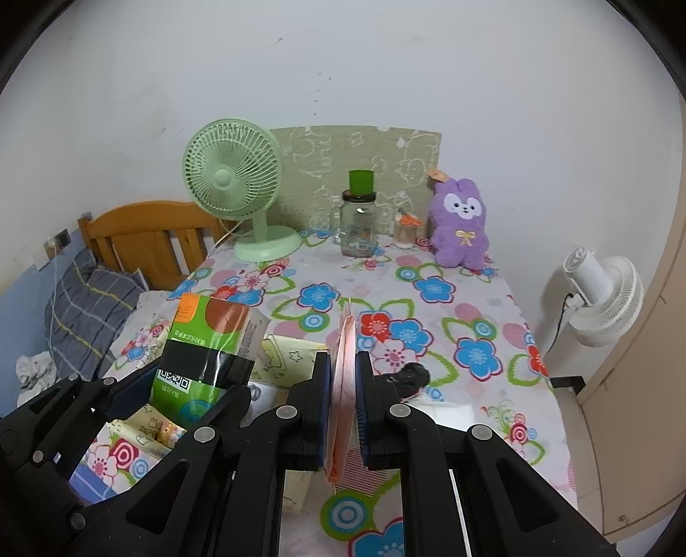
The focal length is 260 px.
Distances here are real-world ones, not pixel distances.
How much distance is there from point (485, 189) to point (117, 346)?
3.337ft

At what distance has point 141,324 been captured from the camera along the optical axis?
0.526 metres

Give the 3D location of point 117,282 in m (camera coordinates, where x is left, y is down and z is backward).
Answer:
(0.889, -0.044, -0.771)

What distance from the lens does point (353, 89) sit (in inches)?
19.11

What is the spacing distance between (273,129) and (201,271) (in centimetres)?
40.0

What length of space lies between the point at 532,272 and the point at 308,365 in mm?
769

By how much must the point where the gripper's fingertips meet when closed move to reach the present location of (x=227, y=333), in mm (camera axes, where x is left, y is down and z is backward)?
(58, -17, 7)

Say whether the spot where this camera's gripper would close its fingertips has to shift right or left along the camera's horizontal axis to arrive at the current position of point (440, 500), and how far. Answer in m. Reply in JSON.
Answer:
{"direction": "right", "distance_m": 0.021}

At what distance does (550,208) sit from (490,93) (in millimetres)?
359

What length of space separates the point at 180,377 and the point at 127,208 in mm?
1010

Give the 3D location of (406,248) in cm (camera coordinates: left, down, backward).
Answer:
(-16.0, -10.9, -62.6)

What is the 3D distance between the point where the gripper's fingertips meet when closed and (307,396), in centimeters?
4.2

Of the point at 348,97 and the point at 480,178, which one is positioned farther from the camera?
the point at 480,178

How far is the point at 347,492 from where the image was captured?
213 millimetres

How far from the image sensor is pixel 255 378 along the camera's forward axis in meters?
0.299

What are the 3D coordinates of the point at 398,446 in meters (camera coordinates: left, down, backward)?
(-0.017, 0.046, -0.068)

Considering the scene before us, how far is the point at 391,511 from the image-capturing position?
0.192 meters

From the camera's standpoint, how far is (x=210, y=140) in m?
0.387

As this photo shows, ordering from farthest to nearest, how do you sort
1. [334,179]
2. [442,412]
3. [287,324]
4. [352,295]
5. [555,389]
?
[555,389] > [334,179] > [352,295] > [287,324] > [442,412]

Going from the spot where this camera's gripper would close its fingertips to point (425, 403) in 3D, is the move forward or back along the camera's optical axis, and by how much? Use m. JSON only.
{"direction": "forward", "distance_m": 0.141}

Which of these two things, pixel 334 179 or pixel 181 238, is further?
pixel 181 238

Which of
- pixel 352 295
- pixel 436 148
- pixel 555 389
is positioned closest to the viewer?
pixel 352 295

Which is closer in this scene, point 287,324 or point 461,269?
point 287,324

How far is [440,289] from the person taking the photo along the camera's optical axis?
488mm

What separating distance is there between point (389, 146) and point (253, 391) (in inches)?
23.18

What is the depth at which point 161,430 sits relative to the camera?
221 mm

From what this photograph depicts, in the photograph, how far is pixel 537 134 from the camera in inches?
17.44
